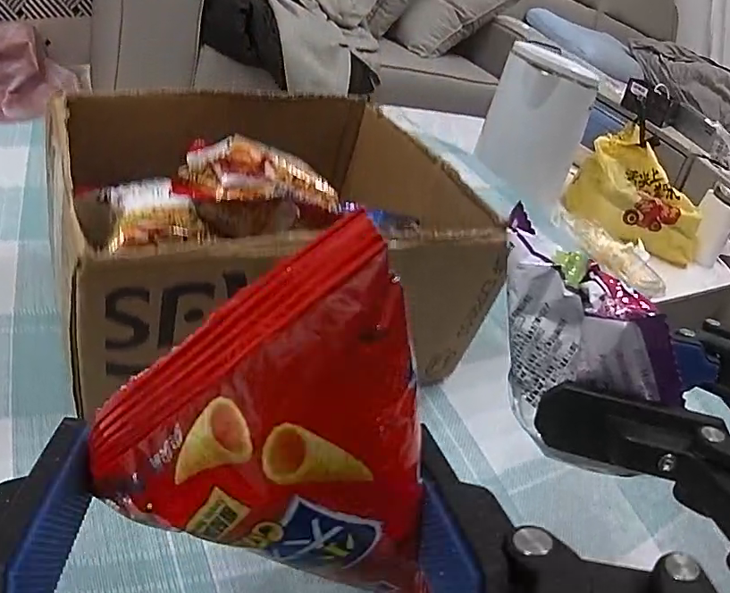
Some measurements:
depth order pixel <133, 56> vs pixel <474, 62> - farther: pixel <474, 62>
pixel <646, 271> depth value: 25.0 in
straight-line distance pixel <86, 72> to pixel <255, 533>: 75.4 in
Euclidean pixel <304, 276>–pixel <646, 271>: 26.0 in
